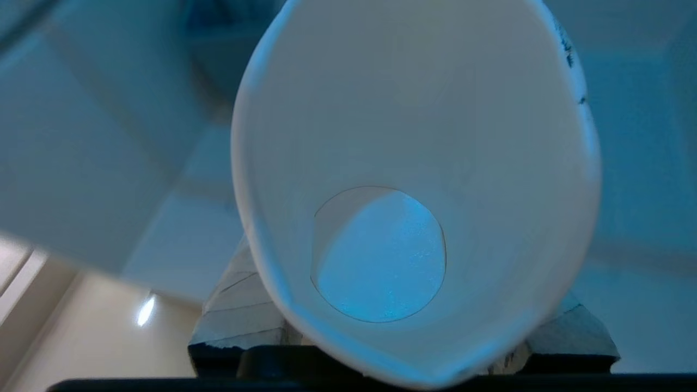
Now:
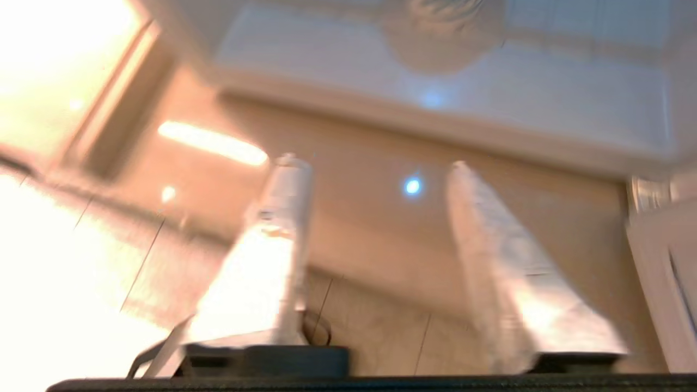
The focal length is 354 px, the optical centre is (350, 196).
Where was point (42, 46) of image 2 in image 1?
out of view
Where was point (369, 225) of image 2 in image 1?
out of view
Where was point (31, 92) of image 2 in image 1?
out of view
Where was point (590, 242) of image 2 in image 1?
out of view
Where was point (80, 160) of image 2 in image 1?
out of view
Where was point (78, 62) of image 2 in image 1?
out of view
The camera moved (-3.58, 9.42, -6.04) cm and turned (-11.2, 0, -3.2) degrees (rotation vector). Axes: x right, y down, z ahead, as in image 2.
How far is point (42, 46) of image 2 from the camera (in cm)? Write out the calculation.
In image 1: out of view, so can't triangulate
Depth by eye ≈ 38.3 cm
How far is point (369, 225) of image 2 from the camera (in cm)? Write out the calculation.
In image 1: out of view, so can't triangulate
Depth by eye ≈ 27.3 cm
